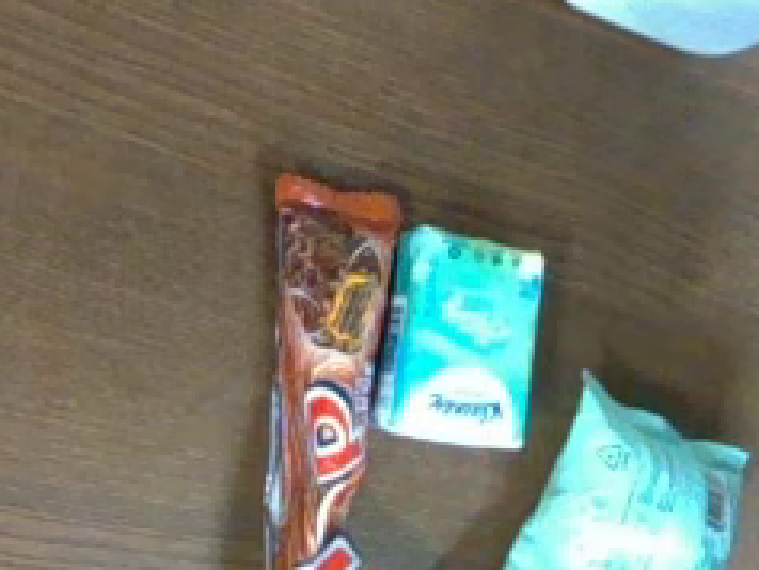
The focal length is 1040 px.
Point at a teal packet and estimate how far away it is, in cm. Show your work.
Position in the image: (472, 283)
Edges: (446, 439), (474, 243)
Span in the image = sqrt((474 - 446)**2 + (439 - 243)**2) = 198 px
Real span ~ 7.2 cm
Distance = focal length * real span / span in the image = 1040 * 7.2 / 198 = 37.8 cm
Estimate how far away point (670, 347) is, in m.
0.443
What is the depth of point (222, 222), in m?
0.390
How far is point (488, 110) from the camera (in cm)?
42.8
